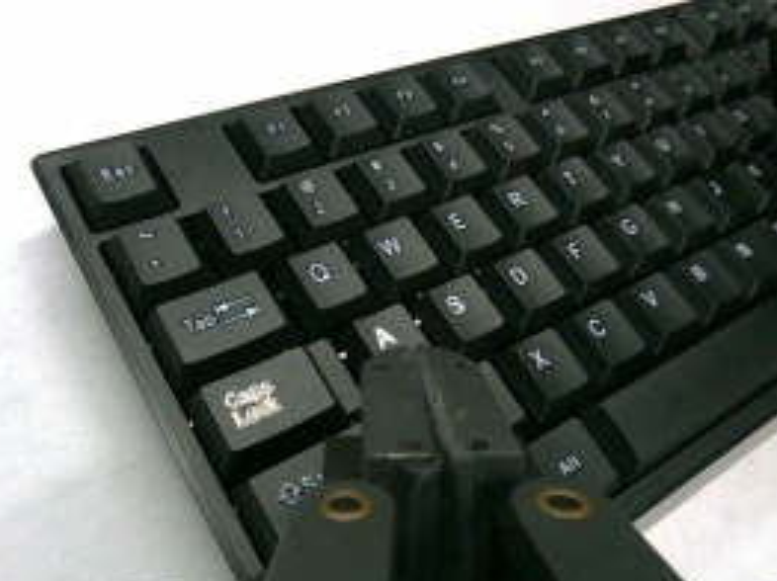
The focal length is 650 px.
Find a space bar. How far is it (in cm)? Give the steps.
Pixel: (647, 422)
Endpoints: (728, 324), (767, 383)
Apparent size = √((767 - 728)² + (383 - 324)²) = 71 px
True size ≈ 1.6 cm
Depth = focal length · true size / apparent size = 650 · 1.6 / 71 = 14.6 cm
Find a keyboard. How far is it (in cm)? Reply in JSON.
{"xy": [547, 203], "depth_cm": 15.9}
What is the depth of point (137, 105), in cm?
17.6
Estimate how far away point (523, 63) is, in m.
0.18
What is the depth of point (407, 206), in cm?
15.1
